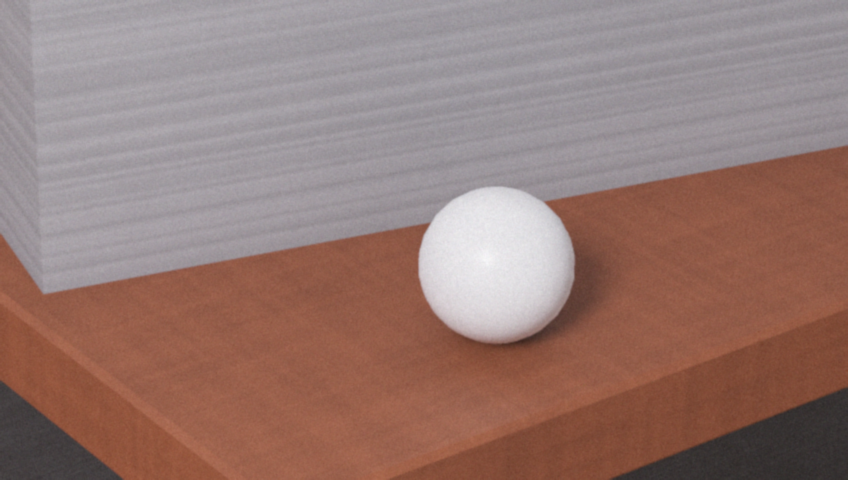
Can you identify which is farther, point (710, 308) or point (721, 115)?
point (721, 115)

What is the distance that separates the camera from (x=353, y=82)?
927 millimetres

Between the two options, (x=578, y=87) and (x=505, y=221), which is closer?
(x=505, y=221)

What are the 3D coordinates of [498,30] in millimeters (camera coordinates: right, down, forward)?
(22, -61, 940)

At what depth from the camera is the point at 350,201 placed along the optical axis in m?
0.94

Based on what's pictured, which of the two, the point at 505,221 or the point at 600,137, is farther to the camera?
the point at 600,137

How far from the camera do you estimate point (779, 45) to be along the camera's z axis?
38.70 inches

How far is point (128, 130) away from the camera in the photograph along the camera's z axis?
2.966 ft

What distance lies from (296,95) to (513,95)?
0.228 feet

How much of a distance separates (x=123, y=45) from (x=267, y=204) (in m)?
0.07

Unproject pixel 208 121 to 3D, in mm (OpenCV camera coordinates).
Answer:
(-61, -33, 913)

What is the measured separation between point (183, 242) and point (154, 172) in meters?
0.03

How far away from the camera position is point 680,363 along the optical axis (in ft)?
2.91

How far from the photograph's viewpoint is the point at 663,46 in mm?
966

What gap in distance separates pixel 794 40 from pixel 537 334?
5.79 inches

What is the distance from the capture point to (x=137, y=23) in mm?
891

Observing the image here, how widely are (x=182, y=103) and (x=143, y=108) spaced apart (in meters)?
0.01

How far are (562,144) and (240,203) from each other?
0.10 metres

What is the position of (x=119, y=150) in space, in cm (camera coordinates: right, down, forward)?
(-8.5, -2.5, 90.6)

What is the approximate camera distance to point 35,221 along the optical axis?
2.985 ft

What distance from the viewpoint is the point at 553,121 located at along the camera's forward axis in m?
0.96
